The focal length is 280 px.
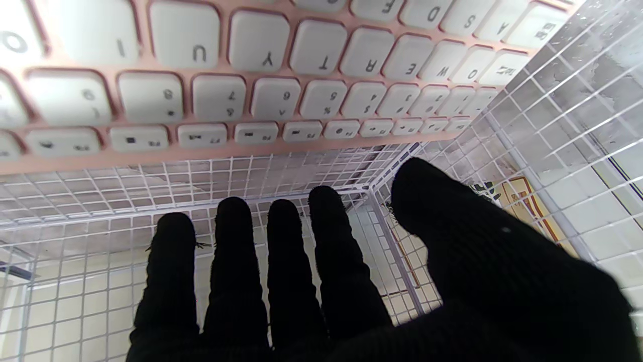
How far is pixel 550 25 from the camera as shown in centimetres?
11.1

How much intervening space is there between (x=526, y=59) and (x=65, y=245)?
0.384m

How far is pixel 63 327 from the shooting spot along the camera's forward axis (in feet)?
0.909

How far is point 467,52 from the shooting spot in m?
0.106

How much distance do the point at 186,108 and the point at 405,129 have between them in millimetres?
99

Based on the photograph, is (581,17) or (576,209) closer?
(581,17)

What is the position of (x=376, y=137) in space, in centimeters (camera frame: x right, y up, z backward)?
(3.2, 2.3, -13.3)

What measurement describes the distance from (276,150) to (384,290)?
12.68 inches

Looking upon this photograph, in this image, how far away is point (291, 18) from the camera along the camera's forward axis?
73 millimetres

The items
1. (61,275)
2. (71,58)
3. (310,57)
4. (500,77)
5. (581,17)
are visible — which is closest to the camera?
(71,58)

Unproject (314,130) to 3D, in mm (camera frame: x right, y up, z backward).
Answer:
(2, 22, -113)

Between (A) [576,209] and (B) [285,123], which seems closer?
(B) [285,123]

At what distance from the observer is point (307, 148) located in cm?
12.2

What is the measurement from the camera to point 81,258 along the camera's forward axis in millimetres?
298

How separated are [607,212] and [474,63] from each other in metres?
0.667

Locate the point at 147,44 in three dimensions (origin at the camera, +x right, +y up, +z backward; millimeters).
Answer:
(-40, 34, -66)

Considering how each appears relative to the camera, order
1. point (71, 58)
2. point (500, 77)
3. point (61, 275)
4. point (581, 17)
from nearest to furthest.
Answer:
1. point (71, 58)
2. point (500, 77)
3. point (581, 17)
4. point (61, 275)

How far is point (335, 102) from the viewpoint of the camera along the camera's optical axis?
0.340 ft

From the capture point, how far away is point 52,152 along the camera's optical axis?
0.082 meters

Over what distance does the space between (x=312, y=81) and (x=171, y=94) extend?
1.71 inches

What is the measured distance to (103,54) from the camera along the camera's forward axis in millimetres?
65

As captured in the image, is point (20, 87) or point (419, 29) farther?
point (419, 29)

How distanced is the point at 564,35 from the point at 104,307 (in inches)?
18.80
